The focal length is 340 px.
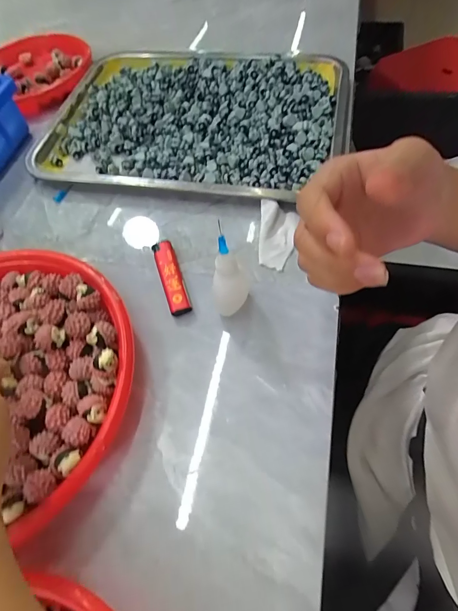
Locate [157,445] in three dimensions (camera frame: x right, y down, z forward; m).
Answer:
(-0.052, 0.101, 0.247)

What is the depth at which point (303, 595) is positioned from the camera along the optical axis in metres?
0.196

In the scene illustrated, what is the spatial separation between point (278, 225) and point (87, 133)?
10.40 inches

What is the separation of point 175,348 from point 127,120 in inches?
11.36

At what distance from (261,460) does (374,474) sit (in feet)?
0.496

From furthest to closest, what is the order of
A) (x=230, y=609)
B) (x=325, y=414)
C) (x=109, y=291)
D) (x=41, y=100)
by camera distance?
(x=41, y=100) > (x=109, y=291) > (x=325, y=414) > (x=230, y=609)

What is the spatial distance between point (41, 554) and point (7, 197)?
362mm

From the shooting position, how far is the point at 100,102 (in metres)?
0.425

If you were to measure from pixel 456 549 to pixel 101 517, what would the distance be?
229 millimetres

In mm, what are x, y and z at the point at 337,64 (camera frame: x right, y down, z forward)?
(138, -307, 437)

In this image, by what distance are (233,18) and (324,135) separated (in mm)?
389

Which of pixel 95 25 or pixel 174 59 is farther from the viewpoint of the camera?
pixel 95 25

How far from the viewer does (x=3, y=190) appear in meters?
0.404

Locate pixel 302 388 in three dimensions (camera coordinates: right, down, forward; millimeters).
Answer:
(55, 62, 257)

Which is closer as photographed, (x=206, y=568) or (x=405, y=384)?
(x=206, y=568)

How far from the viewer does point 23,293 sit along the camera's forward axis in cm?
30.1

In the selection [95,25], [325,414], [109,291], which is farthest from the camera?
[95,25]

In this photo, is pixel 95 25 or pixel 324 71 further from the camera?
pixel 95 25

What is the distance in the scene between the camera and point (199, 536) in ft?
0.713

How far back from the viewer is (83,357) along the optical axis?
0.266m

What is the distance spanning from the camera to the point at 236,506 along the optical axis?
22.4 cm

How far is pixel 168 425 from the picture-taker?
25.3 cm

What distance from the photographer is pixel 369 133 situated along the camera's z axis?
689 mm
